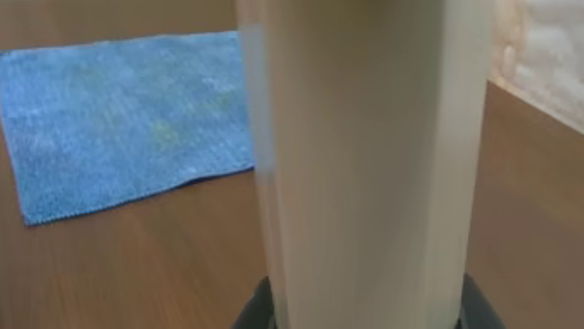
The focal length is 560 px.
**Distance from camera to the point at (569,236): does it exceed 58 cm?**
No

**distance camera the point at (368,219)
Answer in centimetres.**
Approx. 6.0 cm

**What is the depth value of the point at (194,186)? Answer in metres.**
Approx. 0.432 m

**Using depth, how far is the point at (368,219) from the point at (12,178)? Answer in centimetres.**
Approx. 42.4 cm

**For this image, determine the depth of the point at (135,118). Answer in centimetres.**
Approx. 50.5 cm

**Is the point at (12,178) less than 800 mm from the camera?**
Yes

